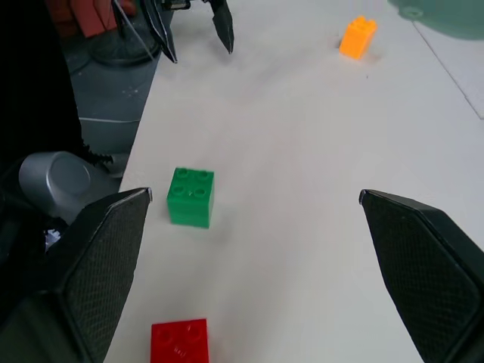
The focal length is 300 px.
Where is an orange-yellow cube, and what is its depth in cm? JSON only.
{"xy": [357, 38], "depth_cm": 42.0}
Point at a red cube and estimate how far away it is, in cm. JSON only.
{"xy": [180, 342], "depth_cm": 15.8}
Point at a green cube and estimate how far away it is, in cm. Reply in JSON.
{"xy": [189, 197], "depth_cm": 21.0}
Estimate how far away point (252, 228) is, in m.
0.246
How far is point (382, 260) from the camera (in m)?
0.088
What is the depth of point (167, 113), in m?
0.339
